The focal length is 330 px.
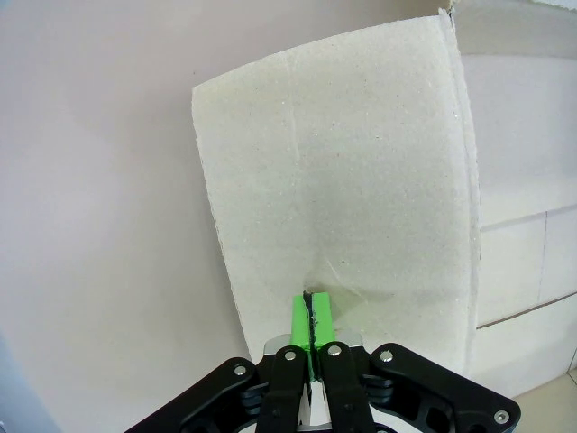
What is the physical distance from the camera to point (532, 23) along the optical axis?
16.8 cm

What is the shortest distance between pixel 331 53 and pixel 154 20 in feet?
0.481

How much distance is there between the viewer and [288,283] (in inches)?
6.50

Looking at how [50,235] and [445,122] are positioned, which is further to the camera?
[50,235]

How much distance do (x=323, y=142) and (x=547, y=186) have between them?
20.4 cm

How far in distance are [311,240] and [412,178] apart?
0.055 m

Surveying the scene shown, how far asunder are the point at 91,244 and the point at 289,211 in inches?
7.25

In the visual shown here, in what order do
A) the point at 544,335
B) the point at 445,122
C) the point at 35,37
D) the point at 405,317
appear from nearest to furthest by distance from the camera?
the point at 445,122
the point at 405,317
the point at 35,37
the point at 544,335

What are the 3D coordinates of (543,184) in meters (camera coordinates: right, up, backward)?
(0.203, 0.029, -0.202)

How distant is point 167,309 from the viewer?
247 millimetres

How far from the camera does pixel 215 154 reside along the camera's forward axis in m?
0.158

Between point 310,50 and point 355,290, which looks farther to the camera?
point 355,290

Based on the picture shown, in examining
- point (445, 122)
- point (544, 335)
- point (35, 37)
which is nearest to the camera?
point (445, 122)

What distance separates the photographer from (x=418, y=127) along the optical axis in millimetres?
123

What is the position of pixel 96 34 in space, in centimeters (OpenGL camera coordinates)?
(-14.6, 14.2, -19.0)

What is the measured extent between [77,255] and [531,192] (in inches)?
14.87

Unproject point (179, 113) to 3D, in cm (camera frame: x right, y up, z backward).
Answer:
(-7.3, 7.3, -20.5)

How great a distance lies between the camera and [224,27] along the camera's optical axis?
18.8 centimetres

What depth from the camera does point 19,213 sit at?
9.22 inches

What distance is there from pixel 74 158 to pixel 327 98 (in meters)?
0.204

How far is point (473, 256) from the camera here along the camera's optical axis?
13.3cm

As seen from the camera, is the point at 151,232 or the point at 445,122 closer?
the point at 445,122

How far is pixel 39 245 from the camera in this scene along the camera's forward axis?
24.1 cm
